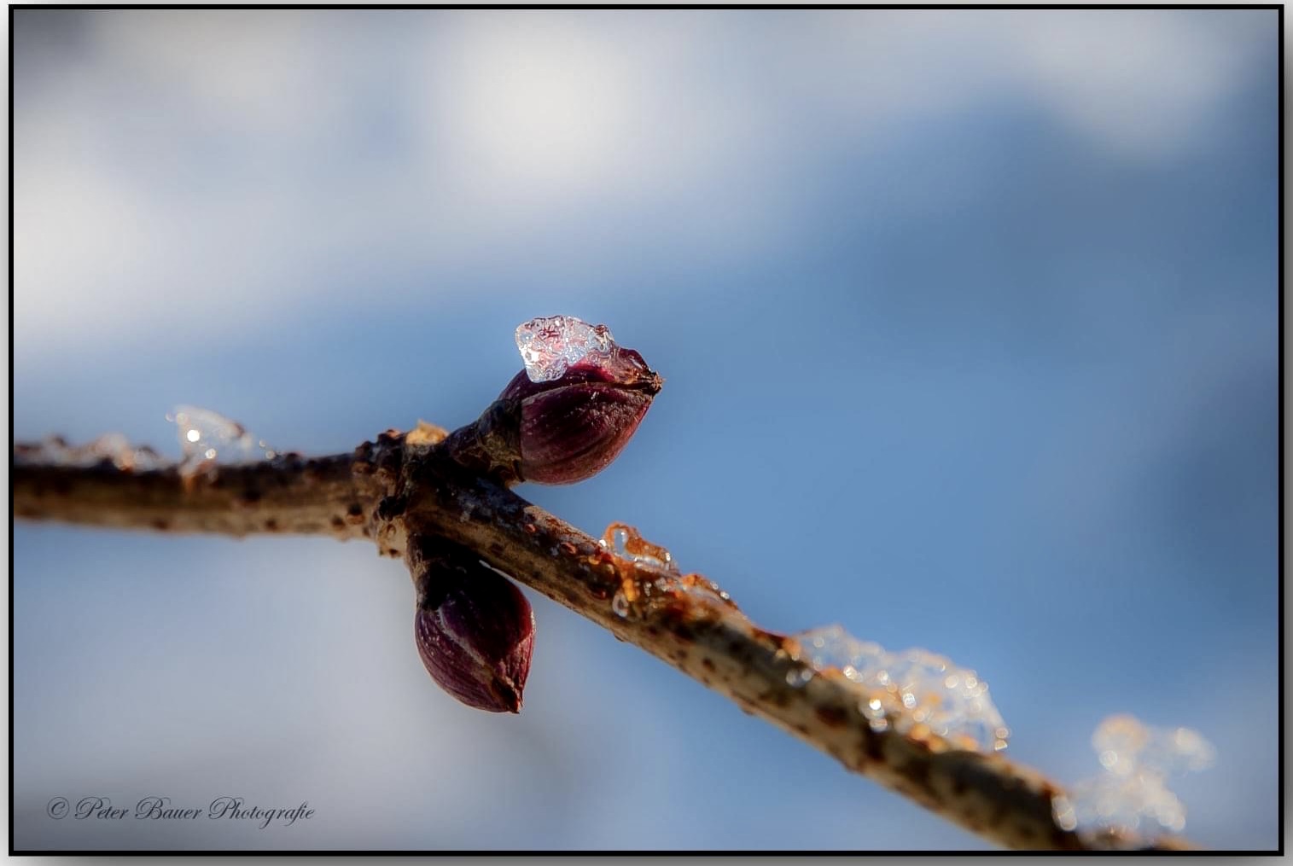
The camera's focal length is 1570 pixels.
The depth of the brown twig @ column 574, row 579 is 6.5 cm.
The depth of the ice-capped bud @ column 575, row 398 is 7.1 cm.
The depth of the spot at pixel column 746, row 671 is 6.0 cm.
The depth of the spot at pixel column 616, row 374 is 7.2 cm.
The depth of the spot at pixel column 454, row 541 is 7.1 cm.
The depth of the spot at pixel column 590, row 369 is 7.2 cm.
